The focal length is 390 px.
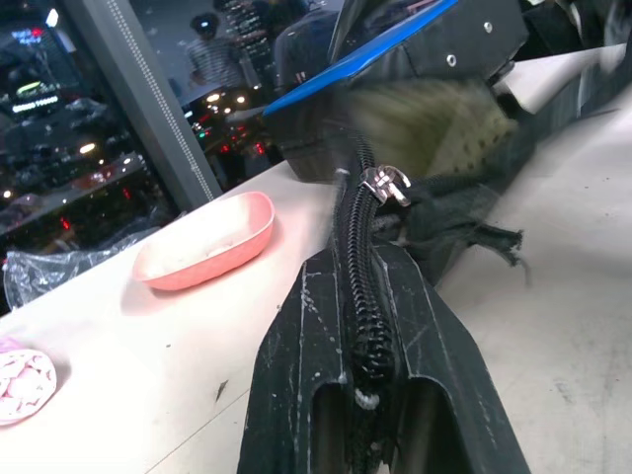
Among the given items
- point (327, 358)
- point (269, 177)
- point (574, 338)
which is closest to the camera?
point (327, 358)

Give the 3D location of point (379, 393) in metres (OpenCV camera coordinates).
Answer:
(0.010, 0.024, 0.061)

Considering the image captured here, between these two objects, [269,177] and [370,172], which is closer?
[370,172]

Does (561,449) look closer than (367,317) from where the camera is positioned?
No

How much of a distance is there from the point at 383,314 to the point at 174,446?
193mm

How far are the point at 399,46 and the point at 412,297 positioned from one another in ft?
1.368

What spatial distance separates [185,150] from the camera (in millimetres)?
809

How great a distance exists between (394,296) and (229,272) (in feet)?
1.054

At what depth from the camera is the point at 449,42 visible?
0.456 m

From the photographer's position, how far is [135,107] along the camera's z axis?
0.729 meters

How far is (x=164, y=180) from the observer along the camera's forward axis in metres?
0.865

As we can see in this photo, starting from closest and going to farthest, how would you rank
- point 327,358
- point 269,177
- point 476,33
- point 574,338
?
point 327,358 → point 574,338 → point 476,33 → point 269,177

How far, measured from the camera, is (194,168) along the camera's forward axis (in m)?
0.827

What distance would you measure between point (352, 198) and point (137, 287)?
39.2cm

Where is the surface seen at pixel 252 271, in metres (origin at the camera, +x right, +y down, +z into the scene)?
(-0.059, 0.030, 0.360)

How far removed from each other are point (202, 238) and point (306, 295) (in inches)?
15.45

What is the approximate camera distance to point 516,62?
2.277 feet

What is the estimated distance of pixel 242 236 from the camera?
0.432m

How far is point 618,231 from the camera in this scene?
21.8 cm

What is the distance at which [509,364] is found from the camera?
17.3 centimetres

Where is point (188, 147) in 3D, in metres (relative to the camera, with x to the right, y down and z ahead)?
(-0.265, -0.187, 0.809)

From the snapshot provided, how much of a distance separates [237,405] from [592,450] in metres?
0.163

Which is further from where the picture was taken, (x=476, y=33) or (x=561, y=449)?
(x=476, y=33)
